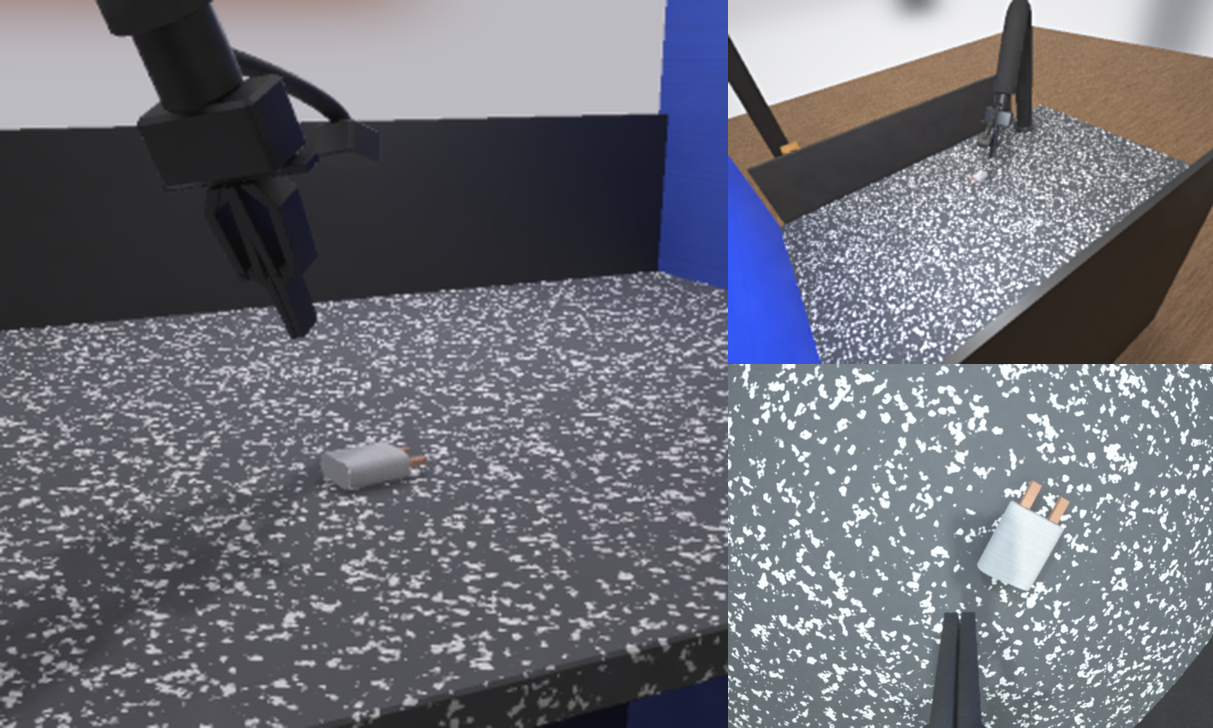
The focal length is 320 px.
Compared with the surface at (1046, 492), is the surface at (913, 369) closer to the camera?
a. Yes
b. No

a.

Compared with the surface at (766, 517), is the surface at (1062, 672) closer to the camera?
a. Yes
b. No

b.

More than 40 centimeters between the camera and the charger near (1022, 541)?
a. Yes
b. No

b.

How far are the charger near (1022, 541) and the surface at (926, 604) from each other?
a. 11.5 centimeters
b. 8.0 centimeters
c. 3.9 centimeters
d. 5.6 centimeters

b.

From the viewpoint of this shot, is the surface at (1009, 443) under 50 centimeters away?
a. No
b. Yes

b.

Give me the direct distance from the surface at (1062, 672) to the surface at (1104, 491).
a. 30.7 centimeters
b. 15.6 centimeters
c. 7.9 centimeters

b.

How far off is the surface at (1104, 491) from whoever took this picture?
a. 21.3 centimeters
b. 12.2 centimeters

a.

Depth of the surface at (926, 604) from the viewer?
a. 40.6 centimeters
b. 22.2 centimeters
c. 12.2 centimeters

b.

